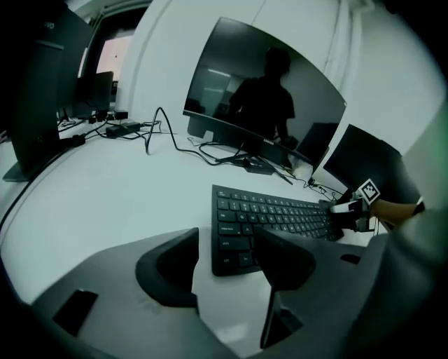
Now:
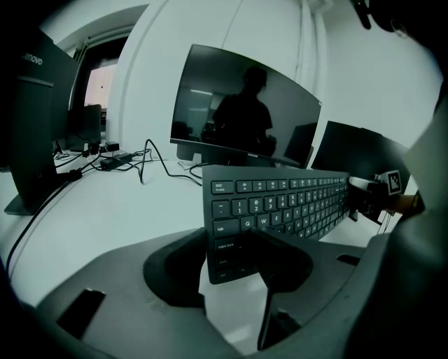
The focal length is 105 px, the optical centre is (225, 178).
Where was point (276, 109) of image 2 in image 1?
[300, 99]
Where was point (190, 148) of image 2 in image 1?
[202, 125]
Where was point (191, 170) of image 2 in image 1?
[201, 147]
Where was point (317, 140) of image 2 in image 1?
[334, 142]
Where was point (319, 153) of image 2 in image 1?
[333, 156]
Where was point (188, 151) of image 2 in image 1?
[200, 128]
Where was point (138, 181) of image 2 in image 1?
[143, 151]
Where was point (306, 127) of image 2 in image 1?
[326, 126]
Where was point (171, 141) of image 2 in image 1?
[184, 113]
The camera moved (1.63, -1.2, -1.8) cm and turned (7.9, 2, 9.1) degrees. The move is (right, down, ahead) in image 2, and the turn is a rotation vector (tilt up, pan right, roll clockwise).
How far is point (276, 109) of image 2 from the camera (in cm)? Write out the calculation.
Same point in image 1: (300, 99)
Lens distortion: too large to triangulate
Estimated depth ~ 34.1 cm
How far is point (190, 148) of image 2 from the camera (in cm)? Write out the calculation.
Same point in image 1: (202, 125)
Lens distortion: small
Without the rotation = (202, 125) rotated by (-7.9, -2, -9.1) degrees = (193, 146)
Parallax in x = 193 - 190 = 3 px, too small to triangulate
Estimated depth ~ 44.2 cm
